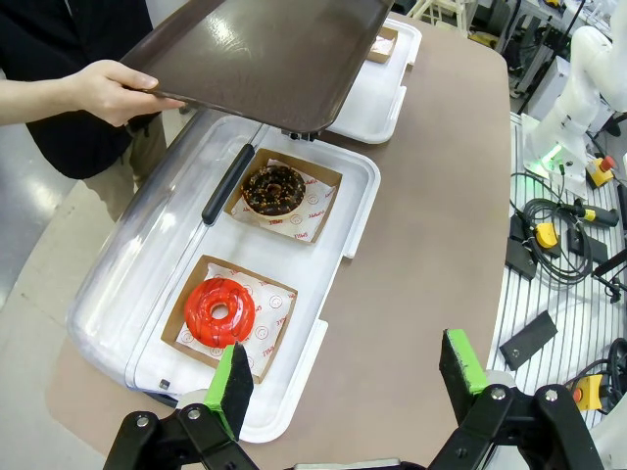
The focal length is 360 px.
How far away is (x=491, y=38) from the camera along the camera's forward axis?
185.2 cm

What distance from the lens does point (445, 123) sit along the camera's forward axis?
2.367 feet

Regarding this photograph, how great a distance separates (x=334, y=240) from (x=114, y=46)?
0.480 metres

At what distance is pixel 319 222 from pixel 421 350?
0.246m

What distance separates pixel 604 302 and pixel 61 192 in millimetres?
2094

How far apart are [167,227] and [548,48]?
2.180 metres

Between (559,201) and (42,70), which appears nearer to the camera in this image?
(42,70)

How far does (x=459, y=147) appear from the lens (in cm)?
69.8

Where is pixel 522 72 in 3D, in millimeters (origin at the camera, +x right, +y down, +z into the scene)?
(1330, -1042, 1722)

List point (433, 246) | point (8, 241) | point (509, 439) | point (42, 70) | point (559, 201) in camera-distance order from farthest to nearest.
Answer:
point (8, 241) → point (559, 201) → point (433, 246) → point (42, 70) → point (509, 439)

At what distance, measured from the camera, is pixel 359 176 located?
1.911ft

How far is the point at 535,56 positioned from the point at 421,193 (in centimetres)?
177.9

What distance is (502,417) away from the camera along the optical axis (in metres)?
0.084

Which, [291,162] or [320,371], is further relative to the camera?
[291,162]

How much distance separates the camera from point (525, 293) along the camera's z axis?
2.158 ft

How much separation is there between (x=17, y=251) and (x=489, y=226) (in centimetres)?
175.2

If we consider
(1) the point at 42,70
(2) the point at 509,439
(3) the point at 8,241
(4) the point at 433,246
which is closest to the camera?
(2) the point at 509,439

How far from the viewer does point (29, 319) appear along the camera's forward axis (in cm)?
111.4

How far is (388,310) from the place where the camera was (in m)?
0.514

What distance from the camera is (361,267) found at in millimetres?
541

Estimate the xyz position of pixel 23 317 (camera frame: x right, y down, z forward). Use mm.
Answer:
(-1162, 309, 1109)

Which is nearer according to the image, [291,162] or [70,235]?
[291,162]

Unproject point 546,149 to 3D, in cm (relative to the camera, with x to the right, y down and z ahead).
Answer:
(61.7, -24.0, 74.7)
